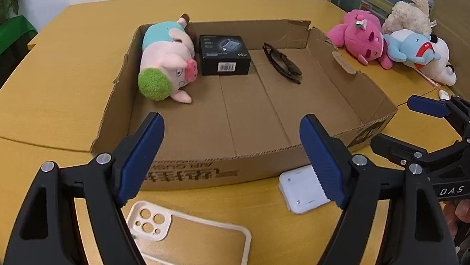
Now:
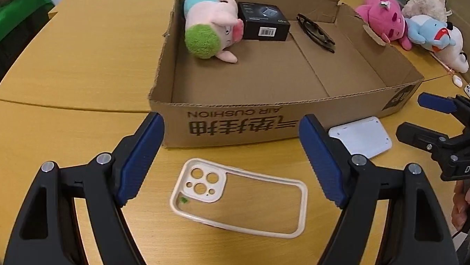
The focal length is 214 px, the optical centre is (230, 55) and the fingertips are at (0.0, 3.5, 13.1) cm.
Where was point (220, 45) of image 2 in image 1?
[172, 87]
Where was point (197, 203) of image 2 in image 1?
[145, 240]
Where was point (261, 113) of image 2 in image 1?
[193, 167]
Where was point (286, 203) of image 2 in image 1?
[229, 247]
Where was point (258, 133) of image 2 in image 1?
[199, 181]
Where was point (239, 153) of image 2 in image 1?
[185, 197]
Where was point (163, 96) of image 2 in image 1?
[108, 145]
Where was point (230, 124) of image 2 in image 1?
[167, 175]
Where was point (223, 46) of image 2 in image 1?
[176, 88]
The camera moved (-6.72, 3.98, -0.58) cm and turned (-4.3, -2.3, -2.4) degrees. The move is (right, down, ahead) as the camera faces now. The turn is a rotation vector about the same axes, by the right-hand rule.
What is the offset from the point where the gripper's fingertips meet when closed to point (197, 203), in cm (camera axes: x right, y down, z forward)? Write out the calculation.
In image 1: (145, 240)
Lens distortion: too large to triangulate
Estimated depth ~ 19.2 cm
Right of the camera ~ -3.6 cm
Down from the camera ~ 16.2 cm
Offset = (right, down, depth) - fingertips = (-3.6, 16.2, 19.2) - (0.0, 3.5, 13.1) = (-3.6, 12.7, 6.1) cm
Would the fingertips close on that exact spot? no
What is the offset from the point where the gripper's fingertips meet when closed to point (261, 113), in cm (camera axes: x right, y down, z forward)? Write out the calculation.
In image 1: (193, 167)
Lens distortion: too large to triangulate
Estimated depth ~ 21.5 cm
Right of the camera ~ 3.2 cm
Down from the camera ~ 6.0 cm
Offset = (right, down, depth) - fingertips = (3.2, 6.0, 21.5) - (0.0, 3.5, 13.1) = (3.2, 2.5, 8.4) cm
Would the fingertips close on that exact spot? no
